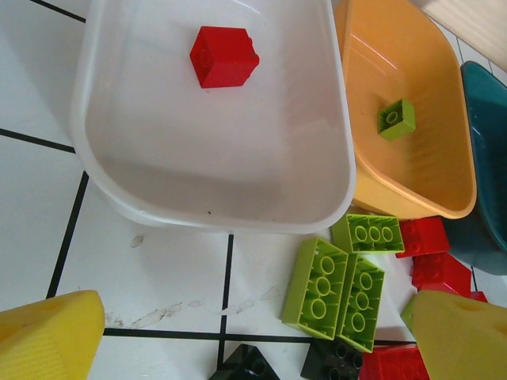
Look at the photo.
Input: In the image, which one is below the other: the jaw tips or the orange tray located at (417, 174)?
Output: the jaw tips
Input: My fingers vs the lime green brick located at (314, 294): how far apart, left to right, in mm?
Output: 42 mm right
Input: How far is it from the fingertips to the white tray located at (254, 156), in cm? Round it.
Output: approximately 17 cm
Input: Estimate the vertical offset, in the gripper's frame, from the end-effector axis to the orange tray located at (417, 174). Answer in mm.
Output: 58 mm down
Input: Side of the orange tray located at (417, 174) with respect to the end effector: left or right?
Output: right
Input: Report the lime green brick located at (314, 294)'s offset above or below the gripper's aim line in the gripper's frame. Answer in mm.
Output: 90 mm down
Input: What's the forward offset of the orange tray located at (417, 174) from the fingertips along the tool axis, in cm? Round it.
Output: approximately 24 cm
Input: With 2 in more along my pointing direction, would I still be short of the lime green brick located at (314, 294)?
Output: yes
